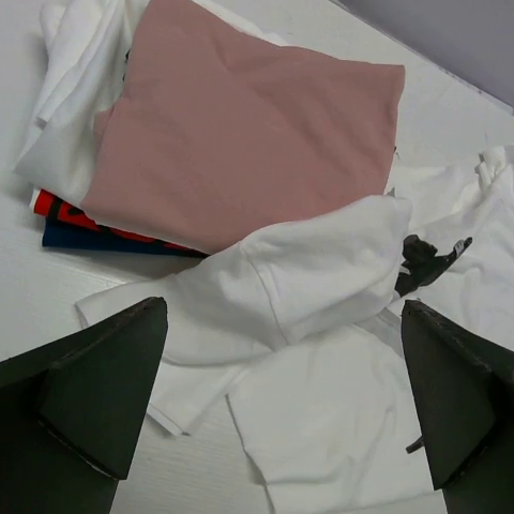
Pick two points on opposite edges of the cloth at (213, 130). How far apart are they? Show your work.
Physical span: about 28.7 cm
Edges: (44, 85), (385, 176)
Apparent span = sqrt((385 - 44)^2 + (176 - 85)^2) = 353 px
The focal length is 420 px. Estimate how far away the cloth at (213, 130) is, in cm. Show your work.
Distance = focal length * physical span / apparent span = 420 * 28.7 / 353 = 34.1 cm
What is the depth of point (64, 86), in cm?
32.6
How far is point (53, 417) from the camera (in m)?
0.08
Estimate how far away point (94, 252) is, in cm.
36.9
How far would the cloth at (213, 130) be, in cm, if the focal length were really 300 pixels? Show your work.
Distance = focal length * physical span / apparent span = 300 * 28.7 / 353 = 24.4 cm
